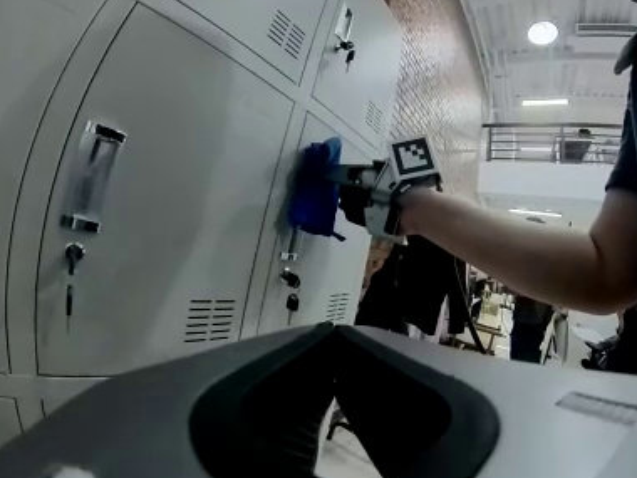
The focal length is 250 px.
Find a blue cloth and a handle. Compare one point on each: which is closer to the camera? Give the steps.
Blue cloth: pixel (312, 200), depth ≈ 40.8 cm
Handle: pixel (101, 141), depth ≈ 19.7 cm
Depths: 19.7 < 40.8
Closer: handle
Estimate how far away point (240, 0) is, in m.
0.293
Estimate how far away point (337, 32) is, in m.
0.462
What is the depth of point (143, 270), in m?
0.238
